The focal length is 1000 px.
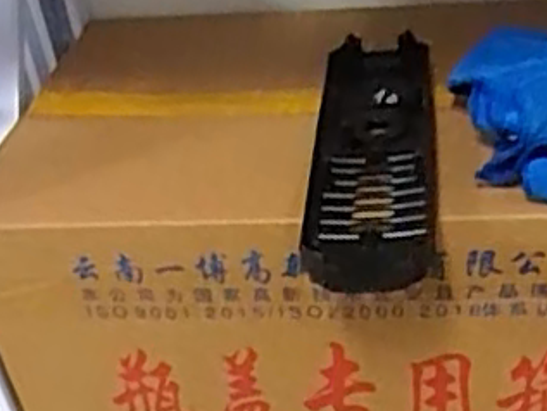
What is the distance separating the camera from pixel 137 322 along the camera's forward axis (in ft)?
2.689

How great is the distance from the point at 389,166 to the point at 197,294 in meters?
0.181

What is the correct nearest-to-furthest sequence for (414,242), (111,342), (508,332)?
(414,242), (508,332), (111,342)

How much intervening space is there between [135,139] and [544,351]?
405 millimetres

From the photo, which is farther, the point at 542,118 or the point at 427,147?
the point at 427,147

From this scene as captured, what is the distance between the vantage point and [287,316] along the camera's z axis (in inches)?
30.95

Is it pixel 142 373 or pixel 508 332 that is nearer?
pixel 508 332

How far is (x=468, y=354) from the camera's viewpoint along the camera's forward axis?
778 mm

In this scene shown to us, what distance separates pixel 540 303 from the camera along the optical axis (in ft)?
2.415

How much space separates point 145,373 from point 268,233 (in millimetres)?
196

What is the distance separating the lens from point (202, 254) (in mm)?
764

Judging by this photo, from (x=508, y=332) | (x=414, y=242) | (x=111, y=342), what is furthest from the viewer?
(x=111, y=342)

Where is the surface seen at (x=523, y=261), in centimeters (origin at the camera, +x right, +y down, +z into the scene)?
(18.3, 4.1, 71.9)

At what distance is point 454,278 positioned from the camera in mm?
739

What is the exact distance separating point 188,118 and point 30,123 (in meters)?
0.153

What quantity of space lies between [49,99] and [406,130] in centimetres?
37.5

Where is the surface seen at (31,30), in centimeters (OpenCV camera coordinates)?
(-26.8, -19.4, 114.6)

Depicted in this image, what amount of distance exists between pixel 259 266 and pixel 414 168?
14.0 cm

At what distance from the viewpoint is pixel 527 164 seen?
70.2 cm

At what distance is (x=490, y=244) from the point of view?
716 mm

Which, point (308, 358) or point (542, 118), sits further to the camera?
point (308, 358)

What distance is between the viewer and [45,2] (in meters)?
1.137

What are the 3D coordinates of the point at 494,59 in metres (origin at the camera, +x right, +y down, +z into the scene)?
(0.176, -0.116, 0.796)
